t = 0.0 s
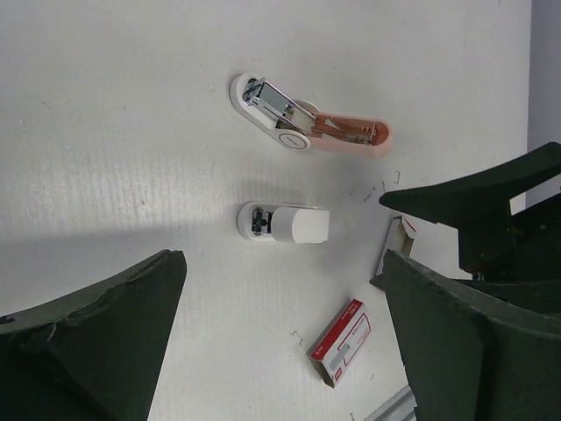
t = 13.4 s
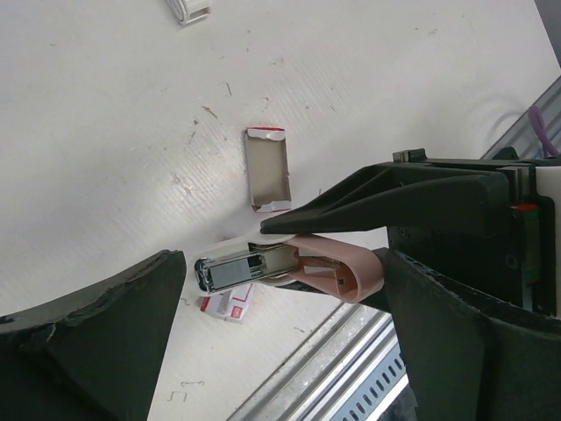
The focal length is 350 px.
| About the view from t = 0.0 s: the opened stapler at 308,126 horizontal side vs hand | right |
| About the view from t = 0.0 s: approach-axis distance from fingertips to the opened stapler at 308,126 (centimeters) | 12 |
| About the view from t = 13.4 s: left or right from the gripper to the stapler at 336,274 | right |
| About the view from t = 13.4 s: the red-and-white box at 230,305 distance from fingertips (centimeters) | 17 |
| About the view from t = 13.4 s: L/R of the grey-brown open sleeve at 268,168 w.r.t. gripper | left |
